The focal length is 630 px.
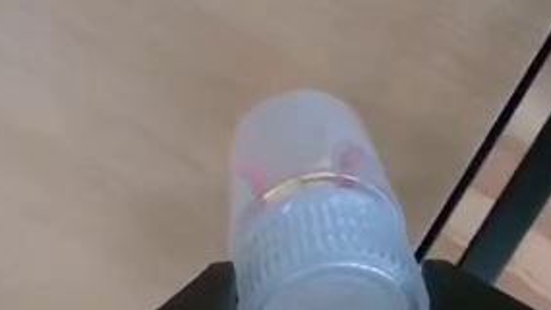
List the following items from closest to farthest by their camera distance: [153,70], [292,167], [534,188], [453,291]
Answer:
[453,291], [292,167], [534,188], [153,70]

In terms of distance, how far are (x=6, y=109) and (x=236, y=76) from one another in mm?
62

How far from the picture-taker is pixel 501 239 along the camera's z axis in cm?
15.0

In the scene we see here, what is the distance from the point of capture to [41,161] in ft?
0.559

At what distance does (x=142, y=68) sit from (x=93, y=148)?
0.025 meters

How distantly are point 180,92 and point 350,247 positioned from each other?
0.091 meters

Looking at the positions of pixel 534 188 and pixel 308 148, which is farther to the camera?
pixel 534 188

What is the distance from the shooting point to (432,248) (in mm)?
185

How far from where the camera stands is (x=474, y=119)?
6.95 inches

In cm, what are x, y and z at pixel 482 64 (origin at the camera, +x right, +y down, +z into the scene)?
(5.7, -2.5, 17.3)

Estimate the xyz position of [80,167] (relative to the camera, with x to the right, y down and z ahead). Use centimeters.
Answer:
(-5.4, 0.4, 17.1)

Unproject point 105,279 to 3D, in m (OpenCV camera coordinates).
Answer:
(-0.049, 0.036, 0.178)

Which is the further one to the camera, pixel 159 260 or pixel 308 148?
pixel 159 260

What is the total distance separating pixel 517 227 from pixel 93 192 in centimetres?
11.2

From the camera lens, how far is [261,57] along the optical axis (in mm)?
172

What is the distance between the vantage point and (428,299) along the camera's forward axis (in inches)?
3.86

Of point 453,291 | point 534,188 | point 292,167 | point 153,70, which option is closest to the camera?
point 453,291

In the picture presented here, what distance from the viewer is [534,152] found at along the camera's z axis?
14.4cm

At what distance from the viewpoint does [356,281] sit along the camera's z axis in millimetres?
95

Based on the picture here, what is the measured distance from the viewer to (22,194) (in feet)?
0.564

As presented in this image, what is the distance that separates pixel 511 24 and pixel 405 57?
0.099 ft

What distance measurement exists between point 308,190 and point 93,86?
0.278 ft

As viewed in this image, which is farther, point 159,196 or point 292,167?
point 159,196
